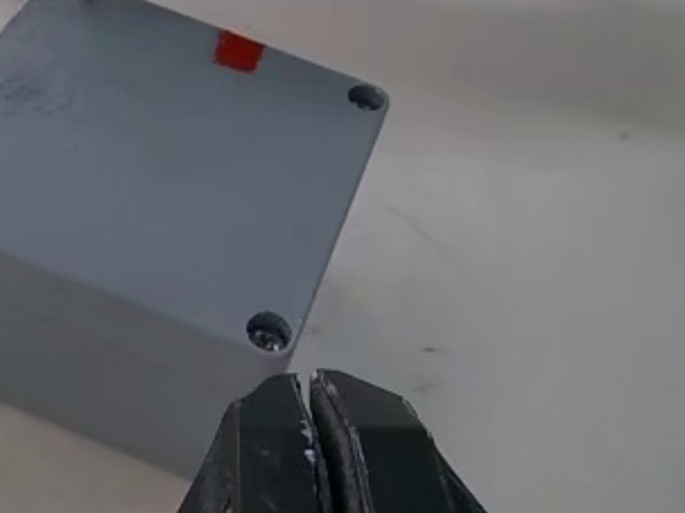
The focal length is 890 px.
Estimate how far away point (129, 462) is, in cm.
18.4
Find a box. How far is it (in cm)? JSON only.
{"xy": [114, 213], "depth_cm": 14.8}
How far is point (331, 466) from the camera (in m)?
0.08
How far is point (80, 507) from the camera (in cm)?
17.9
